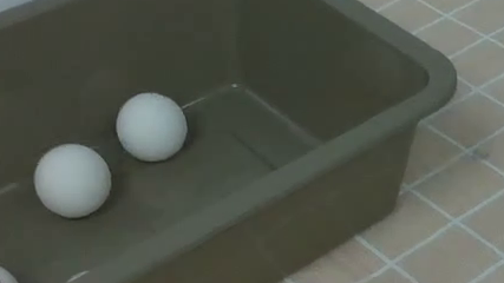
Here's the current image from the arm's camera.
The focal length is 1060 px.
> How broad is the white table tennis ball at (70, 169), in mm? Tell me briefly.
The estimated width of the white table tennis ball at (70, 169) is 41 mm.
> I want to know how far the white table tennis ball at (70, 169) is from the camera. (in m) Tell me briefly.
Along the camera's viewing axis, the white table tennis ball at (70, 169) is 0.591 m out.
